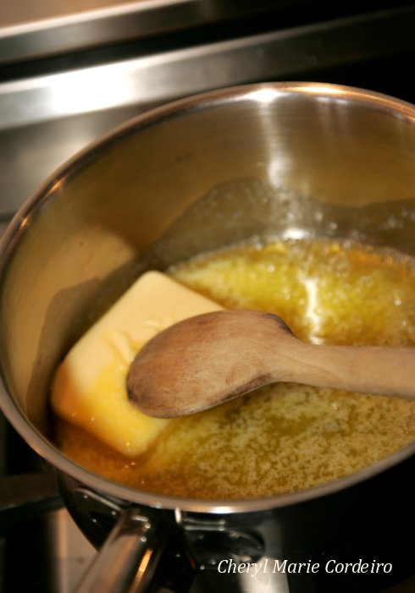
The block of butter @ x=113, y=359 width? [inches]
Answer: 2
